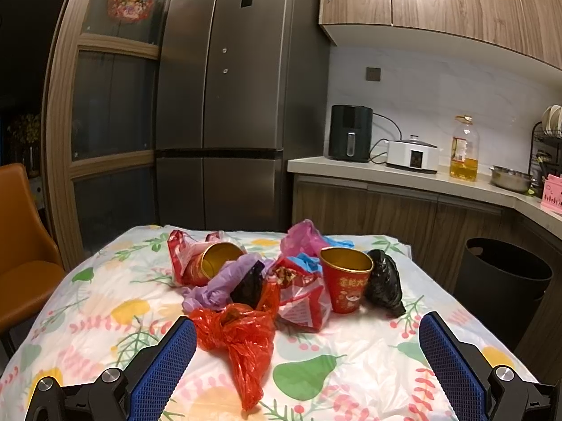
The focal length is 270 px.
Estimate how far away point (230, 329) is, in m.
0.264
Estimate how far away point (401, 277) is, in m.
0.532
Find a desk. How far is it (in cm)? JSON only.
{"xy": [221, 410], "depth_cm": 22.2}
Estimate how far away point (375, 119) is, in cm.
145.3
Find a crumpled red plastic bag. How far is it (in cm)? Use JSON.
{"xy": [240, 338], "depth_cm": 26.4}
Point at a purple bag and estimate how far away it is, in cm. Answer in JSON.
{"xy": [221, 282], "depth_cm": 33.5}
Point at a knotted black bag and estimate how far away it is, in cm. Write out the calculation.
Position in the image: (383, 283)
Edges: (365, 286), (400, 280)
Apparent size = √((400 − 365)² + (286 − 280)²) = 36 px
Physical size ≈ 5.1 cm
Distance from the camera = focal length × physical size ÷ apparent size = 270 × 5.1 ÷ 36 = 38.2 cm
